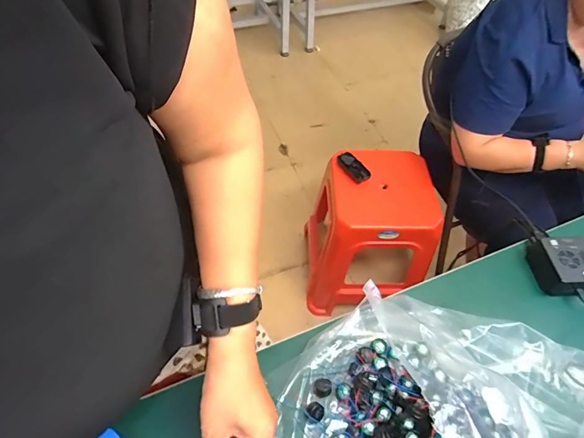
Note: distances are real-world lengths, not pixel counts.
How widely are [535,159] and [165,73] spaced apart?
88.4 centimetres

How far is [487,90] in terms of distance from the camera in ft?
2.533

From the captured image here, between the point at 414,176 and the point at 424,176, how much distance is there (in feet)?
0.130

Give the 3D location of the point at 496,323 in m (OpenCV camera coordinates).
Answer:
(0.266, 0.135, 0.468)

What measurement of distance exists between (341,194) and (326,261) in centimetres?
28.9

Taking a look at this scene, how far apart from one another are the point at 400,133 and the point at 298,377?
1.682 metres

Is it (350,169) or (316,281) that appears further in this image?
(316,281)

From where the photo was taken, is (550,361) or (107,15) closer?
(107,15)

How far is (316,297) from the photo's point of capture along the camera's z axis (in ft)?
4.192

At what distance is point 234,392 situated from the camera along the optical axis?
1.109ft

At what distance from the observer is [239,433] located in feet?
1.124

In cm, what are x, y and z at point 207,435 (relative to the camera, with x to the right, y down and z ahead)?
(-7.4, 19.1, 33.7)

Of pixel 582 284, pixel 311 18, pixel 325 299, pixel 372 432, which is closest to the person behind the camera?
pixel 372 432

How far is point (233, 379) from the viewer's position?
0.339 m

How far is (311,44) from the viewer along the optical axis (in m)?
2.396

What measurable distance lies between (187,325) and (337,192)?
70.8 centimetres

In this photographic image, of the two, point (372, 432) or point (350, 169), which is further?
point (350, 169)

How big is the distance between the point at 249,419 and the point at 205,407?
0.042 meters

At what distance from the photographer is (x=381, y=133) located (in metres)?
1.917

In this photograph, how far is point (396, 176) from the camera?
3.395ft

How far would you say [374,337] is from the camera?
0.494 m

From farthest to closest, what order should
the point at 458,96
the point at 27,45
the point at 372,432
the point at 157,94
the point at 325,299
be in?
the point at 325,299 > the point at 458,96 > the point at 372,432 > the point at 157,94 > the point at 27,45

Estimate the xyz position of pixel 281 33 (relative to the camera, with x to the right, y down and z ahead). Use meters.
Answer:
(-0.067, -1.257, 2.371)
